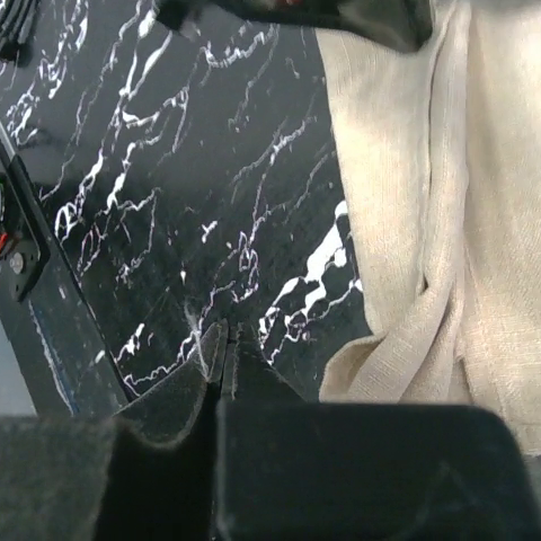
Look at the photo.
- how far left-right is the coarse-woven beige napkin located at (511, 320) relative to the hand
A) left 0.101 metres
B) right 0.101 metres
- B) right 0.101 metres
- For this image, determine the depth of the coarse-woven beige napkin.
A) 0.176 metres
B) 0.084 metres
C) 0.122 metres
- A) 0.176 metres
